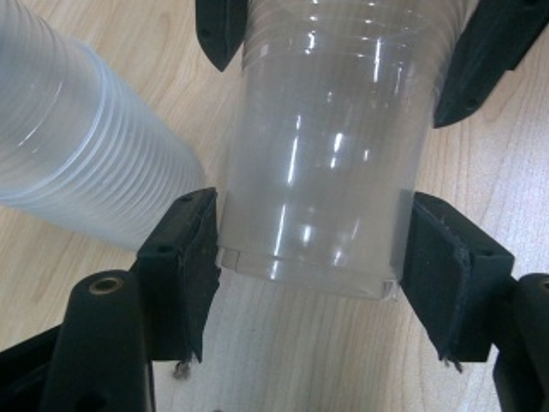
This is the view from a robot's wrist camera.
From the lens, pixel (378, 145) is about eight centimetres away.
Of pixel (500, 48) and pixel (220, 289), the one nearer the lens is pixel (500, 48).
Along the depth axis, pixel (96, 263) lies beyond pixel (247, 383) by four centimetres.
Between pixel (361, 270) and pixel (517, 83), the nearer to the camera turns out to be pixel (361, 270).
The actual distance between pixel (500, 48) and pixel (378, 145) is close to four centimetres.
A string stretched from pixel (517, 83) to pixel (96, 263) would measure twenty-five centimetres.
